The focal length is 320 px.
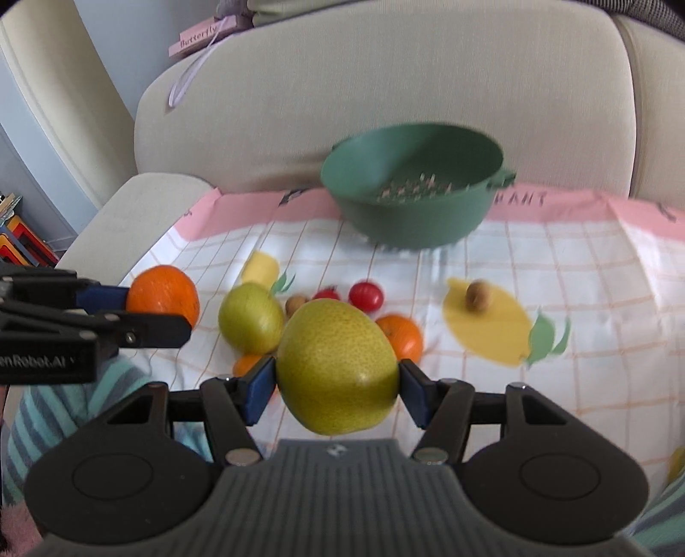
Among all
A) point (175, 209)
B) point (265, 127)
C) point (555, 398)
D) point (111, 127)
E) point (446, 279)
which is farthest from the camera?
point (111, 127)

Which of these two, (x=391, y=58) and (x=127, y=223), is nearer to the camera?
(x=391, y=58)

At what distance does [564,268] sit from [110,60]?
1.19 metres

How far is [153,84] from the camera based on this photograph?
514 mm

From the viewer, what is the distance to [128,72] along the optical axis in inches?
24.66

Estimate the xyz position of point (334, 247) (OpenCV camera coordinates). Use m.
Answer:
(-0.008, -0.047, 0.365)

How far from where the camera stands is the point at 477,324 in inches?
10.10

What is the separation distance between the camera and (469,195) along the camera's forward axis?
246mm

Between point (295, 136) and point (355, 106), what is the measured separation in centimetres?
10.8

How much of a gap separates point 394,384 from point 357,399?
0.056 feet

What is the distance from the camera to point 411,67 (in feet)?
1.15

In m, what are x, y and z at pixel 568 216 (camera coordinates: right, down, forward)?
(0.266, -0.084, 0.300)

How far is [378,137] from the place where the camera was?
381 millimetres

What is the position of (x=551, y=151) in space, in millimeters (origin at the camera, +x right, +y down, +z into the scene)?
(292, -190, 344)

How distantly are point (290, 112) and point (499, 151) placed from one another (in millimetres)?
314

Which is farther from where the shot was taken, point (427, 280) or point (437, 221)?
point (427, 280)

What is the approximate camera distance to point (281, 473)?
4.8 centimetres

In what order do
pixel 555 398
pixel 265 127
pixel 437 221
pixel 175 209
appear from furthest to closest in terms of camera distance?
pixel 175 209 → pixel 265 127 → pixel 437 221 → pixel 555 398

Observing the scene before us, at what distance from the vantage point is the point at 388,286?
0.31 meters

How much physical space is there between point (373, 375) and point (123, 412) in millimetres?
87

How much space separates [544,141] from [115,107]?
1910 mm

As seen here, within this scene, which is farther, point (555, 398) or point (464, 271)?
point (464, 271)

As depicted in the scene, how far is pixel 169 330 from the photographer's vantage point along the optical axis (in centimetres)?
13.9
